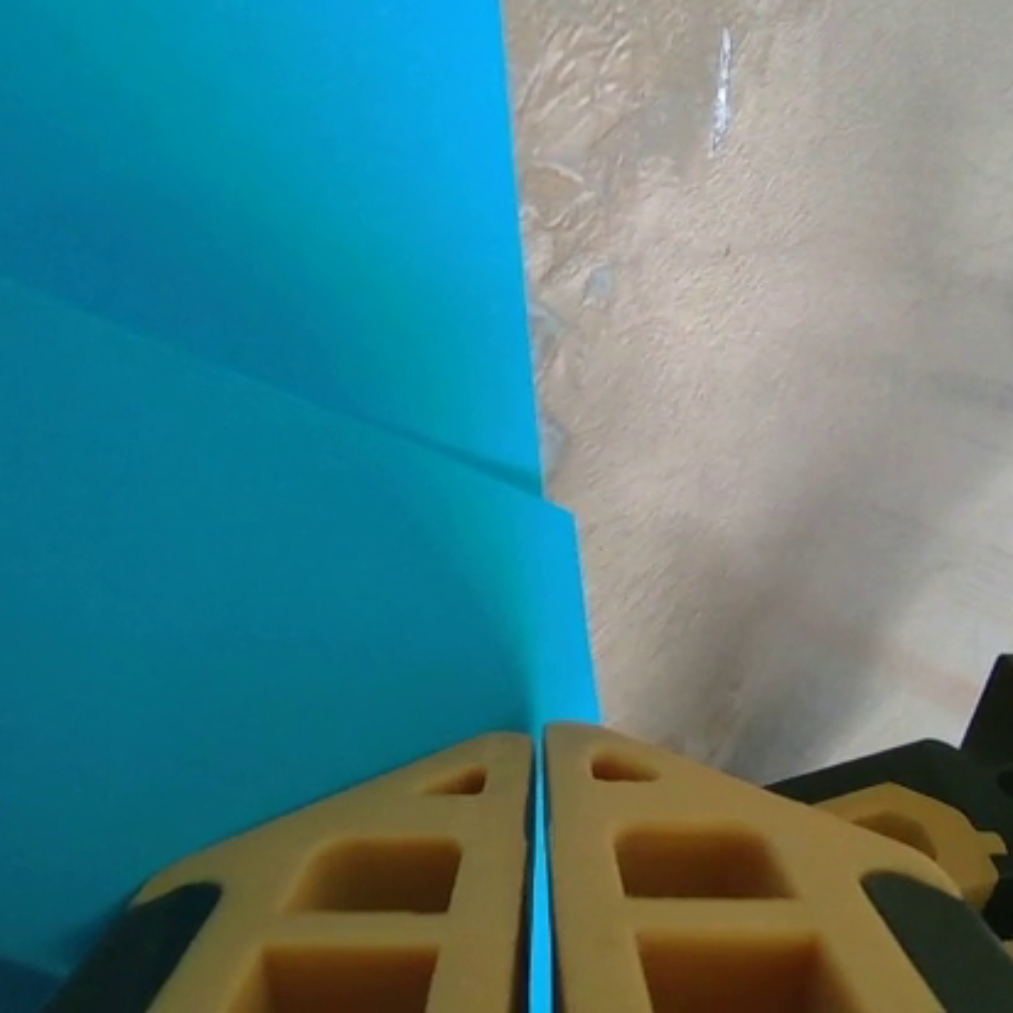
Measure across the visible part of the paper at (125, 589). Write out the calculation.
True span ~ 4.0 cm
Endpoints: (3, 958), (201, 363)
Apparent span = sqrt((201 - 3)**2 + (958 - 363)**2) = 627 px
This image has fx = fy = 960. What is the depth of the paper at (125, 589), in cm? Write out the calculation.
Depth = focal length * true span / apparent span = 960 * 4.0 / 627 = 6.1 cm
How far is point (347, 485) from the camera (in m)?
0.072
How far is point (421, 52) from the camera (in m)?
0.066
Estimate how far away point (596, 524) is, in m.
0.107
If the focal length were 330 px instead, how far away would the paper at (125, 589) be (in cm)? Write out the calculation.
Depth = focal length * true span / apparent span = 330 * 4.0 / 627 = 2.1 cm
